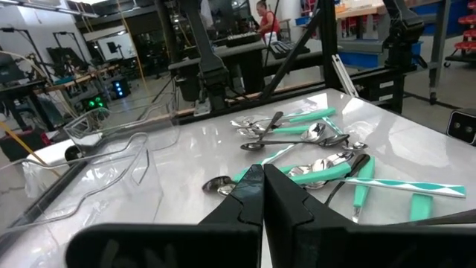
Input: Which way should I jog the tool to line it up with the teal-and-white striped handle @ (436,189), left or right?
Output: Right
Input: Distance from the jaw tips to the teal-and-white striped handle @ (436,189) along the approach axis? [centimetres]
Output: 13.1 centimetres
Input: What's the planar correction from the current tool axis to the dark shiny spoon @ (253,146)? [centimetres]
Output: 1.6 centimetres right / 12.7 centimetres down
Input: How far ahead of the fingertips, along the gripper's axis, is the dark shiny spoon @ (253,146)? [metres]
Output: 0.346 metres
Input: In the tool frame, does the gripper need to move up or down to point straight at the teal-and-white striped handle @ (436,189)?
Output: Down
